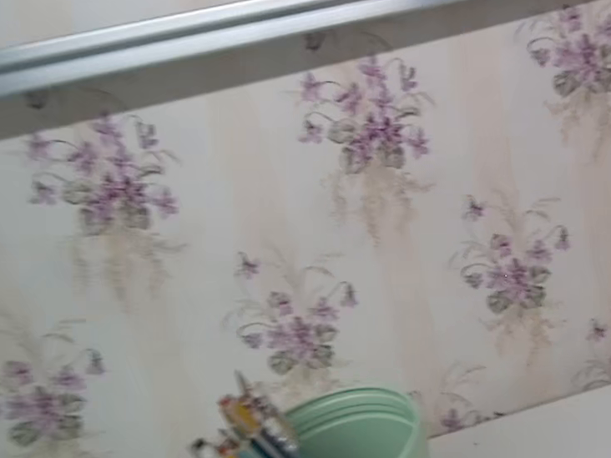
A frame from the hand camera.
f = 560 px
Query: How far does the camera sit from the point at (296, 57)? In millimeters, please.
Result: Roughly 498 millimetres
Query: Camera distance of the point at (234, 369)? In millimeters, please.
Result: Roughly 577 millimetres
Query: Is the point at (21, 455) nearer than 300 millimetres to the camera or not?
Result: Nope
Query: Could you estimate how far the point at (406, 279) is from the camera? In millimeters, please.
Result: Roughly 536 millimetres
